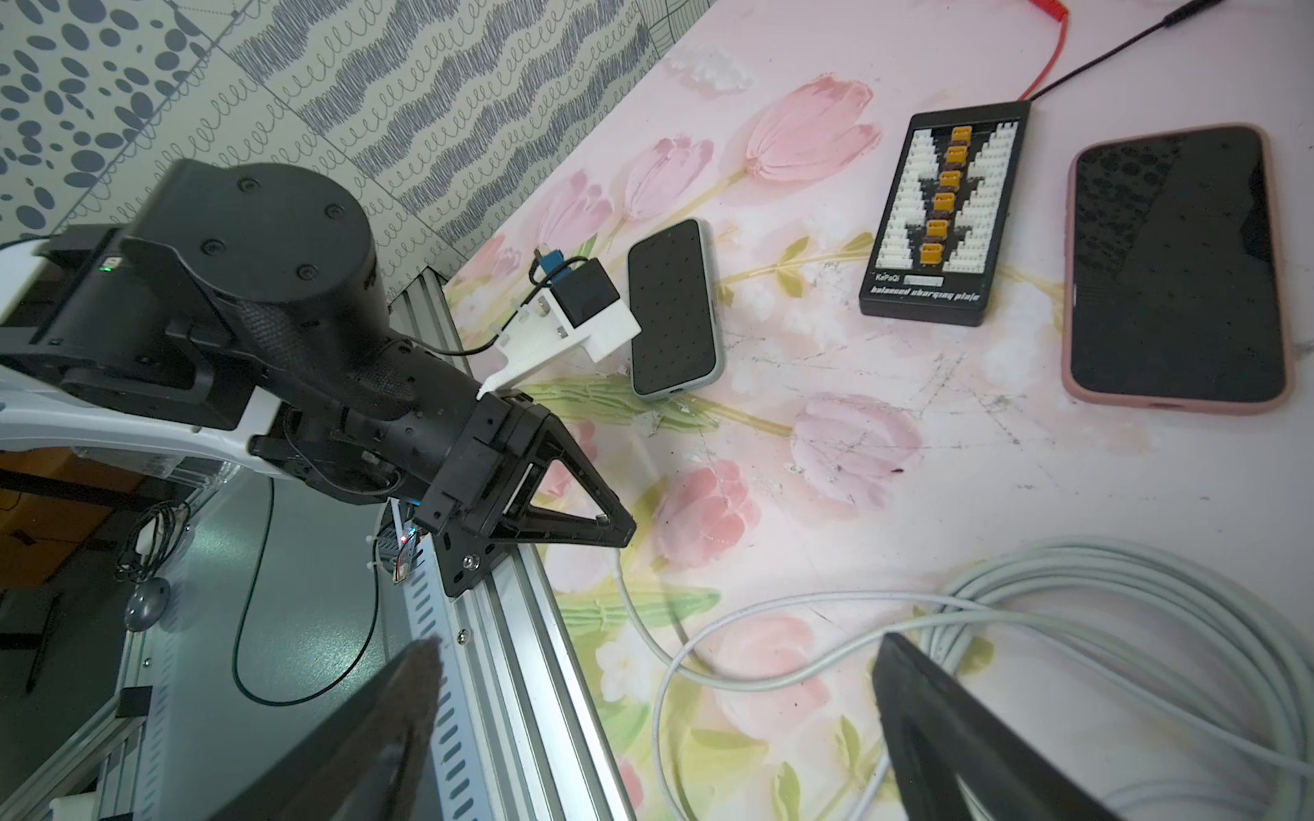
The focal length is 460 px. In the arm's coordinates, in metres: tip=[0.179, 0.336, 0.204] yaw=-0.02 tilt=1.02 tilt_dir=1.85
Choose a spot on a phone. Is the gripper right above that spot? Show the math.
Phone: at (1174, 329)
Spot straight below the gripper: (807, 667)
Offset right in the image ≈ 0.194 m
Offset up in the image ≈ 0.137 m
Image right, in the arm's axes = (cos(yaw), sin(yaw)) = (cos(-0.02), sin(-0.02)) = (1.000, -0.020)
Image up, in the arm's axes = (-sin(yaw), cos(yaw)) = (0.020, 1.000)
Move = offset right × image right + offset up × image up = 0.194 × (1.000, -0.020) + 0.137 × (0.020, 1.000) = (0.197, 0.133) m
Goal = tip + move = (0.179, 0.336) + (0.197, 0.133) = (0.376, 0.469) m
Distance to move = √(0.197² + 0.133²) = 0.238 m
Lined up (within 0.02 m)? 0.238 ≥ 0.02, so no
